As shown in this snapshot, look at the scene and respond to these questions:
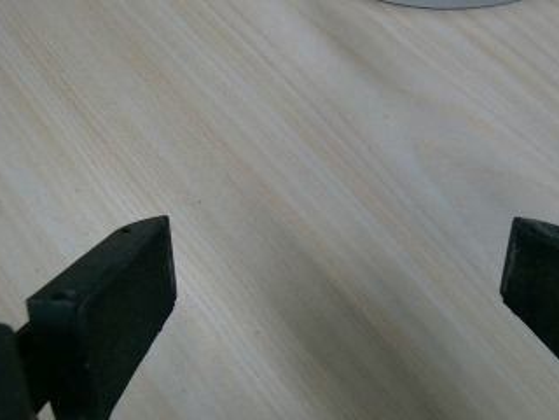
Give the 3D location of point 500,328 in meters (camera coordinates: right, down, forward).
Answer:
(0.078, 0.042, 0.129)

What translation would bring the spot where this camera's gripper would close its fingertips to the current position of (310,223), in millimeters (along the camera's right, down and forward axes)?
(-5, -1, 34)

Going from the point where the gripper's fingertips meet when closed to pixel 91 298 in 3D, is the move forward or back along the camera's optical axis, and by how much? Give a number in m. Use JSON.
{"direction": "back", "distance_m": 0.048}

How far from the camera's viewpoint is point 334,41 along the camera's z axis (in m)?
0.16

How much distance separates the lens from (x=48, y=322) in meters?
0.06

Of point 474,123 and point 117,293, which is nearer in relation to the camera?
point 117,293

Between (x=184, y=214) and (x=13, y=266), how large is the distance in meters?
0.07

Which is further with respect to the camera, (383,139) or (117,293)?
(383,139)

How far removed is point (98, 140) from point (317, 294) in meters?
0.11

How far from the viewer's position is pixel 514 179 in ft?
0.45

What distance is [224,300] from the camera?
144 mm

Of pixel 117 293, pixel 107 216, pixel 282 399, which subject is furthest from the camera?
pixel 107 216

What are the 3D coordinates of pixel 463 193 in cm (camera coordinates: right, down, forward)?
(7.0, -0.6, 14.0)

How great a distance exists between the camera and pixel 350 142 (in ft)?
0.49

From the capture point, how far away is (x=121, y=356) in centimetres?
7.3

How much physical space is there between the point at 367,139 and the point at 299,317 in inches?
2.89

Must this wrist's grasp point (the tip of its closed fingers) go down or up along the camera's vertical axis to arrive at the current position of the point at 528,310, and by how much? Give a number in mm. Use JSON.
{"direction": "down", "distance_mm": 17}

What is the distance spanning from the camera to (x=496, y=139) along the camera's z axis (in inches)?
5.60

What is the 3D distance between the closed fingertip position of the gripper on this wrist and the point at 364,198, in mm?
38

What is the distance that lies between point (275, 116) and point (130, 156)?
0.06 meters

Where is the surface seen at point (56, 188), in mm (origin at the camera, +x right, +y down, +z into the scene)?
(-91, -9, 162)

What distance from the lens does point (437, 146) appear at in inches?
5.69

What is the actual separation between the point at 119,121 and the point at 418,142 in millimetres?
123

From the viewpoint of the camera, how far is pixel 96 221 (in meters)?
0.16

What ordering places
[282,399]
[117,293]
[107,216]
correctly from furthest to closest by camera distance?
[107,216] → [282,399] → [117,293]

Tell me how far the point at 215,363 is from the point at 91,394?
0.260ft

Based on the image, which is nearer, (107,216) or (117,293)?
(117,293)
